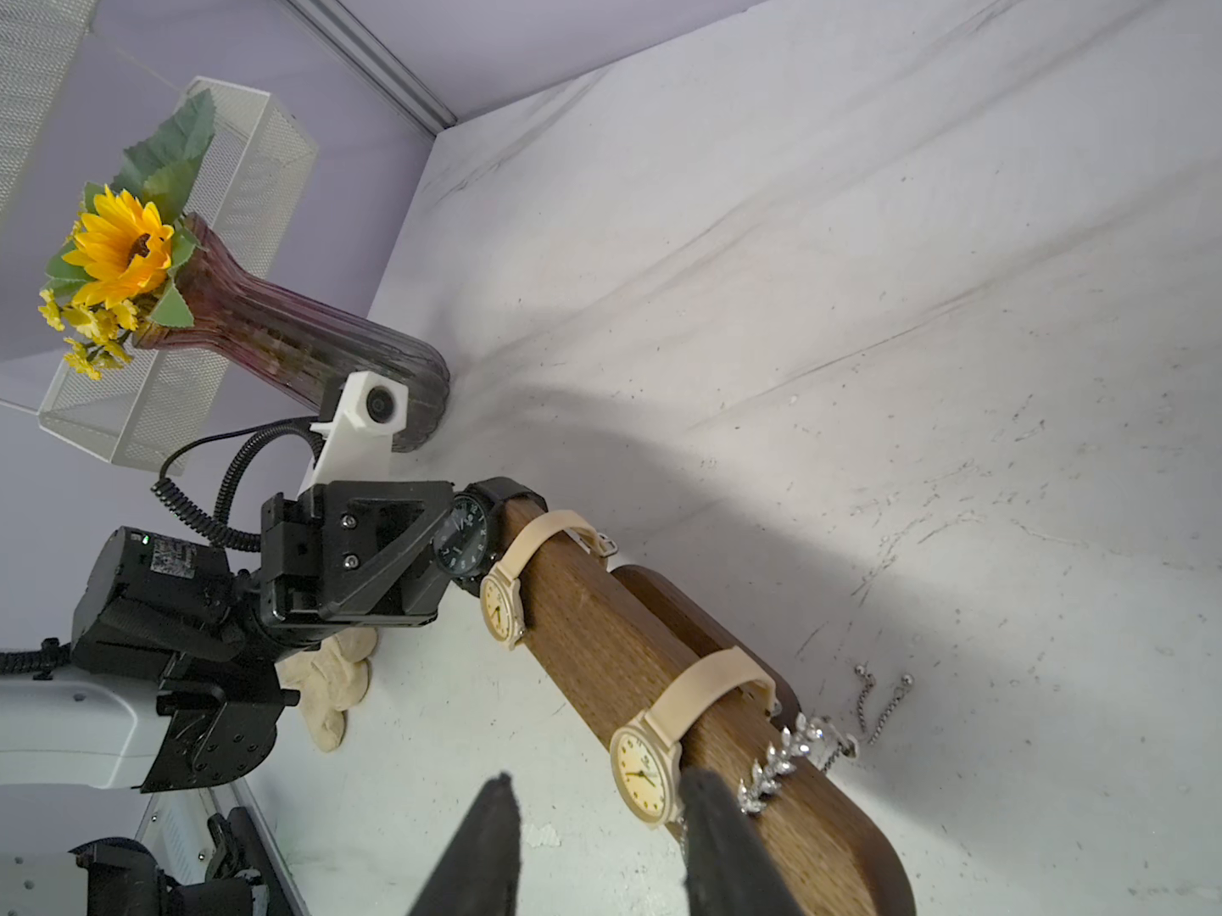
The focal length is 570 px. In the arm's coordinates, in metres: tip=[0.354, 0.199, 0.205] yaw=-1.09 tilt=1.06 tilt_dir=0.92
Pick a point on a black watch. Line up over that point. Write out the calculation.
Black watch: at (466, 543)
Where the gripper would land: (812, 793)
Offset right in the picture ≈ -0.154 m
Offset up in the picture ≈ 0.102 m
Picture right, in the arm's axes = (cos(yaw), sin(yaw)) = (cos(-1.09), sin(-1.09)) = (0.462, -0.887)
Picture up, in the arm's axes = (-sin(yaw), cos(yaw)) = (0.887, 0.462)
Move = offset right × picture right + offset up × picture up = -0.154 × (0.462, -0.887) + 0.102 × (0.887, 0.462) = (0.019, 0.184) m
New position = tip + move = (0.354, 0.199) + (0.019, 0.184) = (0.373, 0.383) m
Distance to move = √(0.019² + 0.184²) = 0.185 m
Already lined up (within 0.02 m)? 0.185 ≥ 0.02, so no
